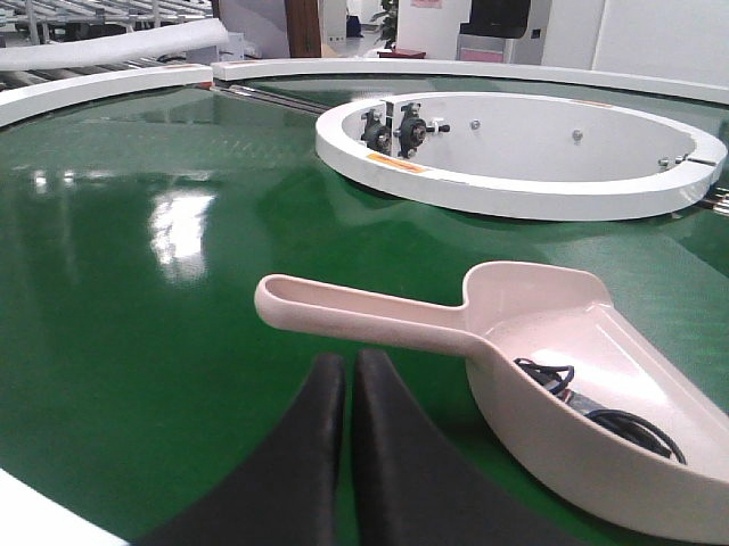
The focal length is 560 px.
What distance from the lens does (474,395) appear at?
13.57 inches

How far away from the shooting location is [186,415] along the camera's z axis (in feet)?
1.094

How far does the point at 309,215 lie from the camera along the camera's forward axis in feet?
2.038

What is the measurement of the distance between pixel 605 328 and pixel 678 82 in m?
1.313

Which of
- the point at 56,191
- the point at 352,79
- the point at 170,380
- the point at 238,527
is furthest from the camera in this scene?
the point at 352,79

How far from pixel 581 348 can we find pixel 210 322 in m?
0.271

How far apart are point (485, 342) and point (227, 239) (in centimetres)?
32.6

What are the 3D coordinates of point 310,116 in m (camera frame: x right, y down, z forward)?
(-0.069, -0.249, 1.069)

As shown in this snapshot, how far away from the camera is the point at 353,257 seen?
1.749 ft

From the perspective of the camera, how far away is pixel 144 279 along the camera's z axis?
47.9 cm

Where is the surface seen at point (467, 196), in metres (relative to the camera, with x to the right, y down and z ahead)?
(0.133, -0.058, 0.625)

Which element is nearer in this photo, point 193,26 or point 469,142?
point 469,142

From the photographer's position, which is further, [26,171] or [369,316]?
[26,171]

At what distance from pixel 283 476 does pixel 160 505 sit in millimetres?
233

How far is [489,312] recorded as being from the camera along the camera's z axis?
1.340ft

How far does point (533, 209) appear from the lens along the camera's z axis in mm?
615

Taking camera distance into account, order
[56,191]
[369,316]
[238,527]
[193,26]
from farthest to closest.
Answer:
[193,26] → [56,191] → [369,316] → [238,527]

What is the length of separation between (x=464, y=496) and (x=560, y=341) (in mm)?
367

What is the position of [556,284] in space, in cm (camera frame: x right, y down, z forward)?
(16.2, 2.8, 43.9)

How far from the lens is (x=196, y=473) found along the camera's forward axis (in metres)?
0.295

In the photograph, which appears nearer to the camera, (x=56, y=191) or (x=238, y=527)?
(x=238, y=527)

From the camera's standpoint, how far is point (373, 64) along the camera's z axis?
1593mm

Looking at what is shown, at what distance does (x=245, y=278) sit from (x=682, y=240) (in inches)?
17.70
